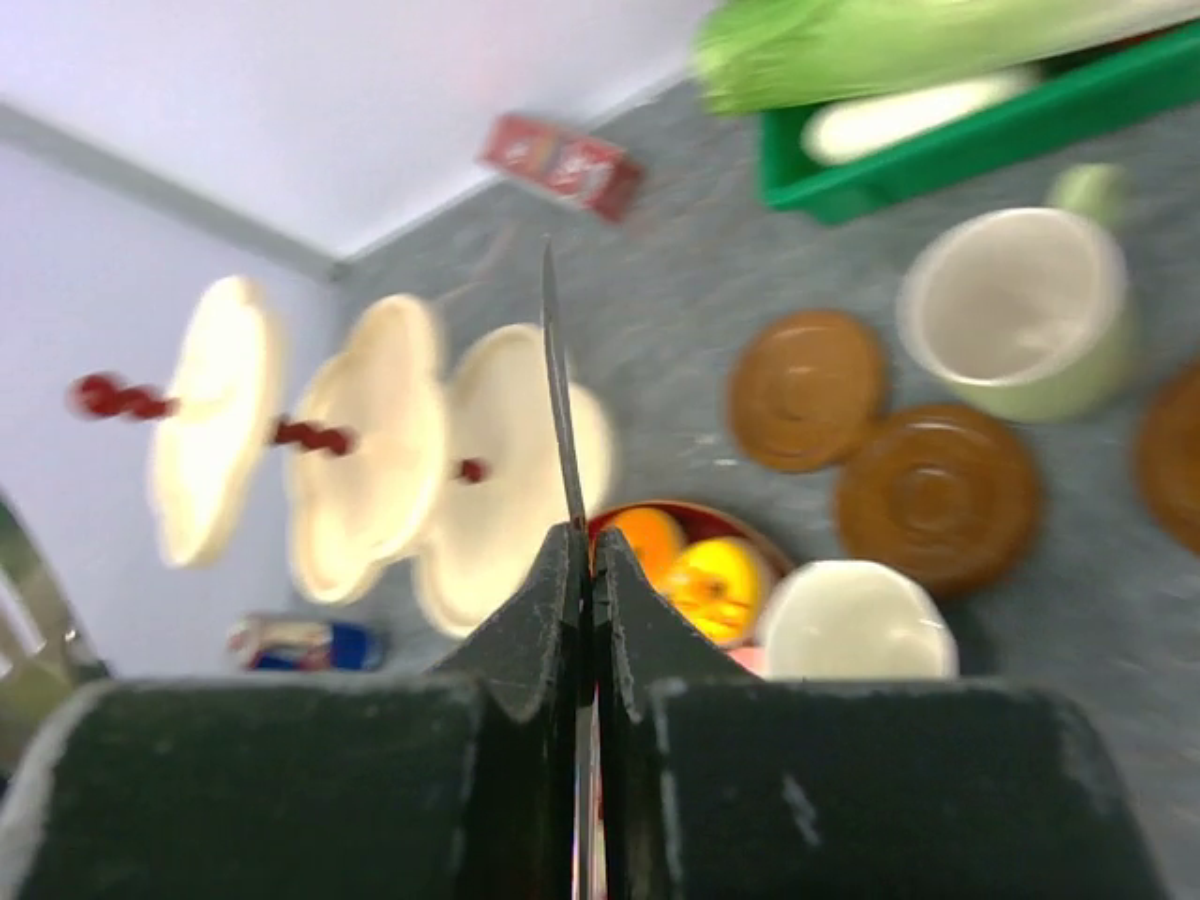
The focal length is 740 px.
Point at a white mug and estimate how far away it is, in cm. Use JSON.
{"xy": [855, 619], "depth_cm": 31.5}
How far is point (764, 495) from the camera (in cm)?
48.8
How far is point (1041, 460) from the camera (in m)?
0.38
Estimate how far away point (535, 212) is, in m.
0.74
